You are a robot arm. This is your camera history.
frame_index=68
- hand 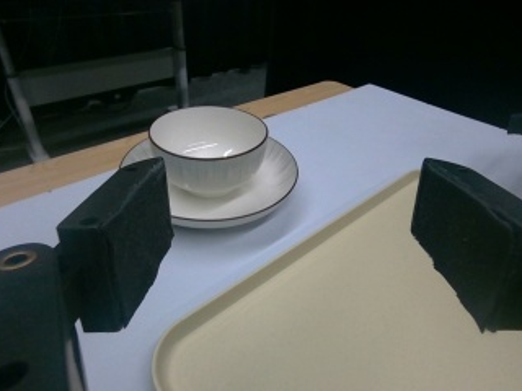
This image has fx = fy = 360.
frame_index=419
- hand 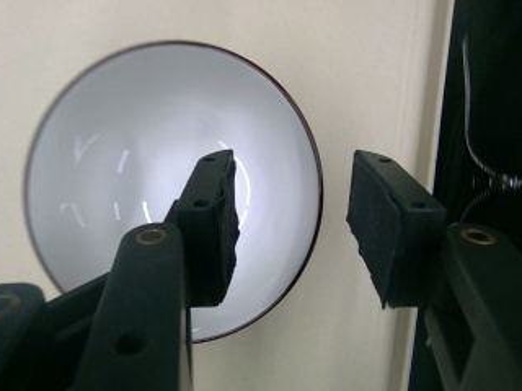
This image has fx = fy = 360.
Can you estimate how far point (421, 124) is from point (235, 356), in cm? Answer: Roughly 16.4 centimetres.
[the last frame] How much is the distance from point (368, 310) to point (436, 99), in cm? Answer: 12.1 centimetres or so.
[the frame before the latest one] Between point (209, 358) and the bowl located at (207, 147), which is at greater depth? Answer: The bowl located at (207, 147), by depth.
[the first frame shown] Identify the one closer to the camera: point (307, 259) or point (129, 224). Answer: It looks like point (129, 224) is nearer.
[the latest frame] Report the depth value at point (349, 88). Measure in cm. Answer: 19.6 centimetres or so.
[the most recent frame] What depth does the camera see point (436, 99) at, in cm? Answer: It's roughly 19.1 centimetres from the lens.
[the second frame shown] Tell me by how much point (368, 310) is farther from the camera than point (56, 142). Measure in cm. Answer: Around 4.7 centimetres, I think.
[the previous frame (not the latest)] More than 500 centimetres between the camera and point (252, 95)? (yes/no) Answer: no
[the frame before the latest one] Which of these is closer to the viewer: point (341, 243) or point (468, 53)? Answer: Pretty sure it's point (341, 243).
